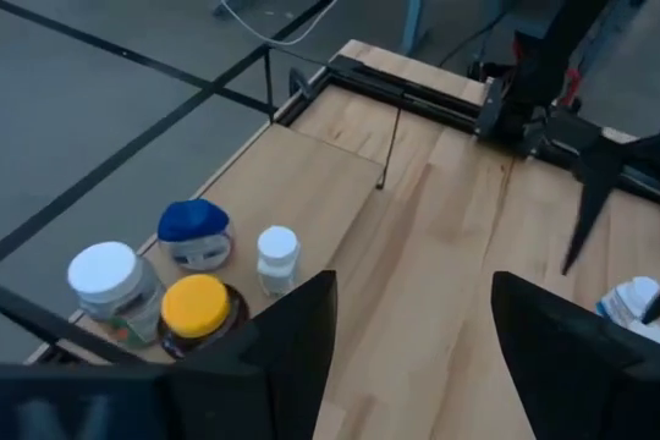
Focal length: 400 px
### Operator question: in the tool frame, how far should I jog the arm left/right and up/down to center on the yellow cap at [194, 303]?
left by 15.4 centimeters; down by 10.3 centimeters

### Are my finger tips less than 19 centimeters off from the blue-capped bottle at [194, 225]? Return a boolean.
false

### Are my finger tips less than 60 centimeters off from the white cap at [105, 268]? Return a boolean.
true

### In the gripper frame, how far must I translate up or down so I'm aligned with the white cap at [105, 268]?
down by 9.0 centimeters

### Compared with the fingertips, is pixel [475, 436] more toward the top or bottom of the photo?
bottom

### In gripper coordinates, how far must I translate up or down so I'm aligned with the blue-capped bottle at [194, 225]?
down by 8.2 centimeters

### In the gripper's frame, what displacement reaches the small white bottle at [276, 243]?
left by 12.0 centimeters; down by 10.1 centimeters; forward by 27.3 centimeters

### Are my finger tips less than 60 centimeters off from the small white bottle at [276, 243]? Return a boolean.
true

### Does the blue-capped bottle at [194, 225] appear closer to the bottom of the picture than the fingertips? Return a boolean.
false

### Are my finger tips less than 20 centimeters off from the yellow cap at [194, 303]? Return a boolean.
false

